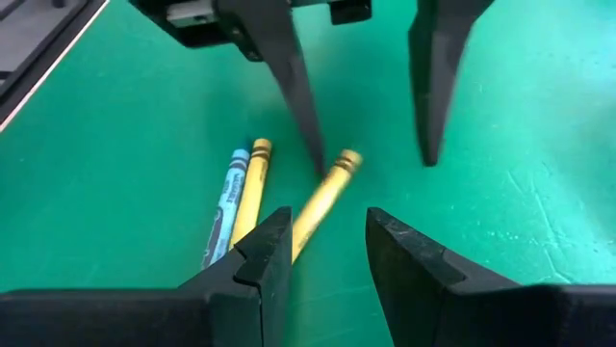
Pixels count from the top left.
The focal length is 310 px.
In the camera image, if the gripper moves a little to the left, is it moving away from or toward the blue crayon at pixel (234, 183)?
Toward
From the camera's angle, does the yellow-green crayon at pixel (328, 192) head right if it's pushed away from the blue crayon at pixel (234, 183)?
Yes
